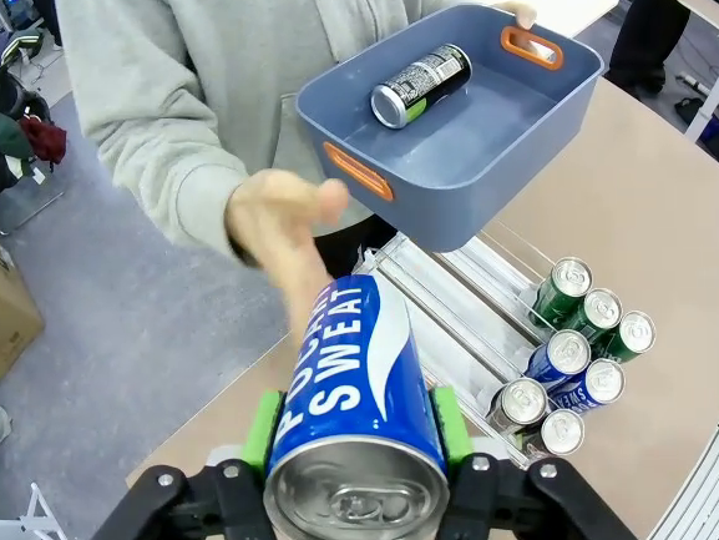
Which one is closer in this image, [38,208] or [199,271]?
[199,271]

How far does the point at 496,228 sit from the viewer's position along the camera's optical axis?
0.68 m

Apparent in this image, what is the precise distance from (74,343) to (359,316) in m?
1.90

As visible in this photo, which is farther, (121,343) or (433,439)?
(121,343)

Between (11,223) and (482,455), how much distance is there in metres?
2.70

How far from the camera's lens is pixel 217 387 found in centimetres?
149.8

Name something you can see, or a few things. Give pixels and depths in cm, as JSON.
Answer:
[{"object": "blue can", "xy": [358, 368], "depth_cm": 12.5}]

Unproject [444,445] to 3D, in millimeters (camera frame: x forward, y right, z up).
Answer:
(116, 23, -49)

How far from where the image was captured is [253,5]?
1.300 feet

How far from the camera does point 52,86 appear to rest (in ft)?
8.16

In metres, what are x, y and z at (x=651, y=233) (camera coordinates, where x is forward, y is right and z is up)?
(0.658, 0.502, 0.063)

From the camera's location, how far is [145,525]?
0.258ft

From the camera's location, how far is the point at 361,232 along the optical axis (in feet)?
2.51

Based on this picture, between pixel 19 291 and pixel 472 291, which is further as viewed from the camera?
pixel 19 291

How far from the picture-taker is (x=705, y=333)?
575 mm

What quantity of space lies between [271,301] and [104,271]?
81.0 cm

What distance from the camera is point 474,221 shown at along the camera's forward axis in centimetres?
38.2

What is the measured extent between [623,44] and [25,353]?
123.99 inches
